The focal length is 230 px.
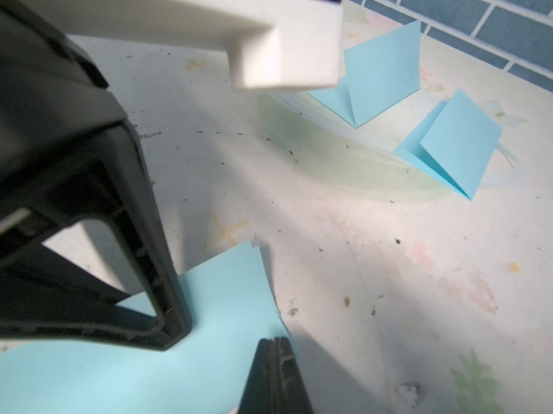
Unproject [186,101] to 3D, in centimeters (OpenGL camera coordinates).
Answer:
(-7.6, 8.3, -19.7)

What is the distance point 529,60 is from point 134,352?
1.715 ft

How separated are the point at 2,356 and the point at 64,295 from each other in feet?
0.182

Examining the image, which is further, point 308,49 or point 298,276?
point 298,276

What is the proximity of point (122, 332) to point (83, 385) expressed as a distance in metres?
0.035

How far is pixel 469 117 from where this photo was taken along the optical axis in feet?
0.735

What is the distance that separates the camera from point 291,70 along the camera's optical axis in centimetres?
7.0

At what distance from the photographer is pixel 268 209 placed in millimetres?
148

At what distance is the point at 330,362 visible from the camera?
10.6 centimetres

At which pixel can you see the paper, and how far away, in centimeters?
(94, 376), 8.9 centimeters

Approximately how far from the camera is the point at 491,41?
0.347m

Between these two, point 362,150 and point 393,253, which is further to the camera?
point 362,150

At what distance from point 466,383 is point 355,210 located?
0.096 m

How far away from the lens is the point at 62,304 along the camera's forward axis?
6.9cm

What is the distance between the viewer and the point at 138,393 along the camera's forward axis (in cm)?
8.8

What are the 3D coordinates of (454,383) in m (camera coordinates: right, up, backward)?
(0.083, -0.077, -0.109)

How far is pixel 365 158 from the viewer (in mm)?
189

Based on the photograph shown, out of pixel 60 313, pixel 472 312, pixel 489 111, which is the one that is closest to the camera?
pixel 60 313
